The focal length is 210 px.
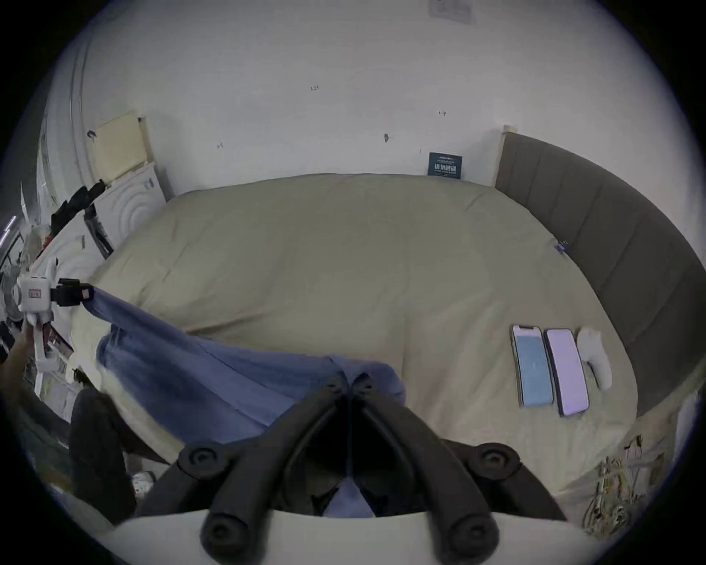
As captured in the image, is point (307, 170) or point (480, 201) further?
point (307, 170)

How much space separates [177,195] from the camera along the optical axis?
3.944 feet

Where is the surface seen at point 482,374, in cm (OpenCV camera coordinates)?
(18.3, 13.0, 24.2)

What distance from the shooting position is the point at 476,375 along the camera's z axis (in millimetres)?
243

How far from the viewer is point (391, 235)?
0.491 metres

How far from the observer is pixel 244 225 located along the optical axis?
1.916ft

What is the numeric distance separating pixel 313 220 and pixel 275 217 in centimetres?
14.2

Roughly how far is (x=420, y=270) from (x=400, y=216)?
239 millimetres

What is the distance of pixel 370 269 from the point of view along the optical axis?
1.333 feet

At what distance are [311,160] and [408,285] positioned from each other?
39.05 inches

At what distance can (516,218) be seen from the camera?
20.73 inches

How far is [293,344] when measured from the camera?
29.6 centimetres

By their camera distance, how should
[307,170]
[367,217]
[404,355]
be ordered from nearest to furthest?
[404,355], [367,217], [307,170]

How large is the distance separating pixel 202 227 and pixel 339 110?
840mm

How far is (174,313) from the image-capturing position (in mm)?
334

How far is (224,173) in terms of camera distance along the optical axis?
1.084 metres

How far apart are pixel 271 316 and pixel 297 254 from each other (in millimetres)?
169

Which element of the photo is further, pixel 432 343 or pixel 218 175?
pixel 218 175

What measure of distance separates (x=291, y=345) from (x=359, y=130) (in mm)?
1052

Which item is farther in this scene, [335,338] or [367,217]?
[367,217]

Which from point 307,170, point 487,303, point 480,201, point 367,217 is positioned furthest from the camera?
point 307,170

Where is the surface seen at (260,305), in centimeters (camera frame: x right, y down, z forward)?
(-16.7, 4.0, 35.2)

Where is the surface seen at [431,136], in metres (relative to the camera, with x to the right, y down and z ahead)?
(0.395, -0.743, 0.843)
